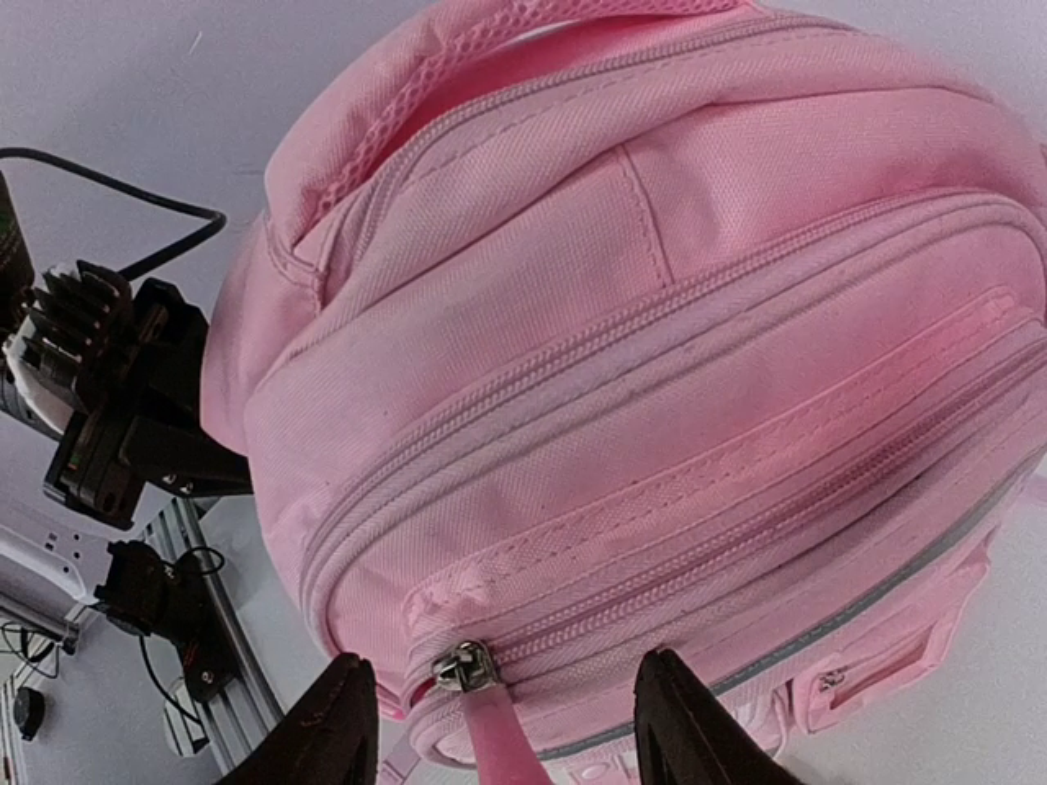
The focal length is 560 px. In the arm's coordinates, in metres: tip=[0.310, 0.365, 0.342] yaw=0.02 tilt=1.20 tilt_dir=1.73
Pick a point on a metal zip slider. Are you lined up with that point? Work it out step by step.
Metal zip slider: at (467, 669)
Going straight down, the gripper lands at: (561, 697)
Offset right in the image: about -0.017 m
Offset up in the image: about 0.005 m
Image right, in the arm's axes = (cos(yaw), sin(yaw)) = (cos(0.02), sin(0.02)) = (1.000, 0.020)
Image up, in the arm's axes = (-sin(yaw), cos(yaw)) = (-0.020, 1.000)
Move = offset right * image right + offset up * image up = -0.017 * (1.000, 0.020) + 0.005 * (-0.020, 1.000) = (-0.017, 0.005) m
New position = tip + move = (0.310, 0.365) + (-0.017, 0.005) = (0.293, 0.370) m
Length of the move = sqrt((-0.017)^2 + 0.005^2) = 0.018 m
Lined up (within 0.02 m)? 0.018 < 0.02, so yes
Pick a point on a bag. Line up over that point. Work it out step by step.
Bag: at (630, 336)
Going straight down, the gripper lands at: (561, 697)
Offset right in the image: about 0.030 m
Offset up in the image: about 0.055 m
Image right, in the arm's axes = (cos(yaw), sin(yaw)) = (cos(0.02), sin(0.02)) = (1.000, 0.020)
Image up, in the arm's axes = (-sin(yaw), cos(yaw)) = (-0.020, 1.000)
Move = offset right * image right + offset up * image up = 0.030 * (1.000, 0.020) + 0.055 * (-0.020, 1.000) = (0.029, 0.056) m
New position = tip + move = (0.310, 0.365) + (0.029, 0.056) = (0.339, 0.421) m
Length of the move = sqrt(0.029^2 + 0.056^2) = 0.063 m
Lined up already (within 0.02 m)? 0.063 >= 0.02, so no
